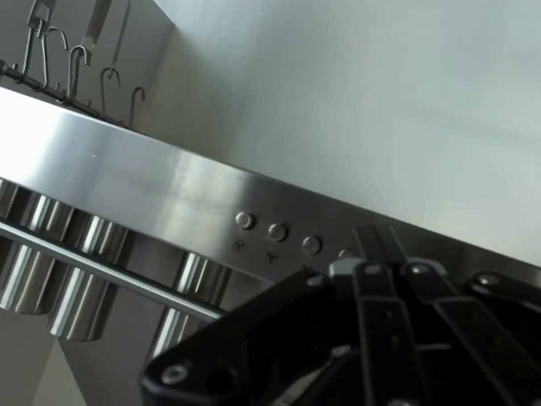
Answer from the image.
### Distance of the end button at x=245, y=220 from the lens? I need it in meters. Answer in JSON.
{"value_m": 0.205}

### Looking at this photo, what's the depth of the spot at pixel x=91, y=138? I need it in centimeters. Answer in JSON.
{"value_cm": 23.2}

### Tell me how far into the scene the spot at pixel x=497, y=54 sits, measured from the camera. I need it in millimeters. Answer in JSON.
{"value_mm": 642}

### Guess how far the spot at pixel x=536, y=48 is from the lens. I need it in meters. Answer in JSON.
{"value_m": 0.628}

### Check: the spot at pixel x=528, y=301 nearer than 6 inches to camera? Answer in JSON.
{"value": true}

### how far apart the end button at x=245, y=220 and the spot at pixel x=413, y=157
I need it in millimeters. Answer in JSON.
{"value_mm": 515}

